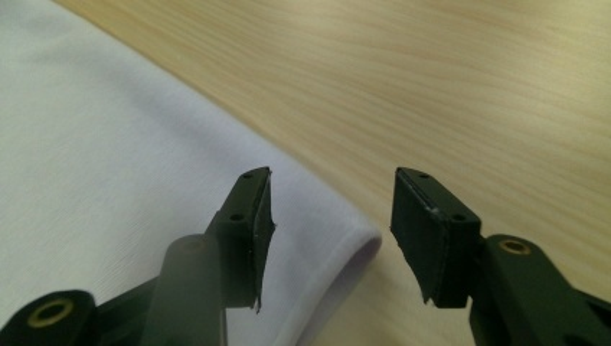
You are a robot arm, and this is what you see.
[request] How far off is point (496, 81) from whoever took this picture? A rough figure will do.
[reply] 18 centimetres
[request] How far off is point (513, 182) from whoever took this picture? A rough figure will do.
[reply] 15 centimetres
[request] distance camera point (531, 245)
A rough figure will do.
[reply] 7 centimetres
[request] In this image, which is closer: point (342, 322) or point (562, 91)?
[reply] point (342, 322)
[request] Which is more close to camera, point (392, 293) or point (77, 186)?
[reply] point (392, 293)
